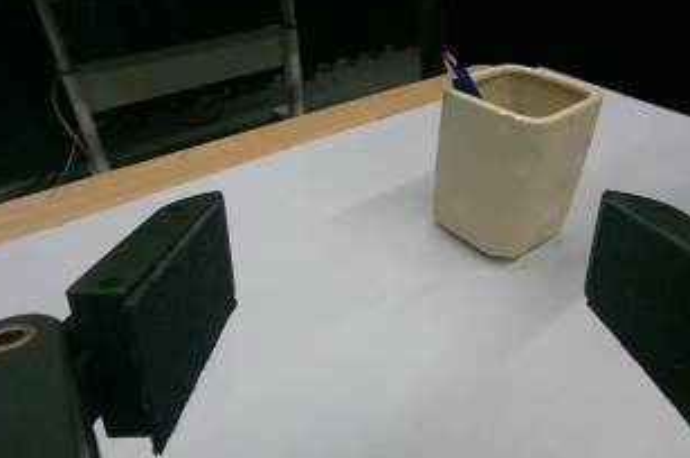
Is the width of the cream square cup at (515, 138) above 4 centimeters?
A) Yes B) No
A)
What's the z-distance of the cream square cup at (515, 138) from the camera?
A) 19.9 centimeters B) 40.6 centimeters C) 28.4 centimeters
C)
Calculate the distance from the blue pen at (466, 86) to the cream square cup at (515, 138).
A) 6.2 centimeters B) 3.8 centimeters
A)
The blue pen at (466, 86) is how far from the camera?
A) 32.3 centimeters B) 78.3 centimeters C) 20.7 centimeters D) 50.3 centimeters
A)
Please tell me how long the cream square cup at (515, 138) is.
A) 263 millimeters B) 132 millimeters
B)
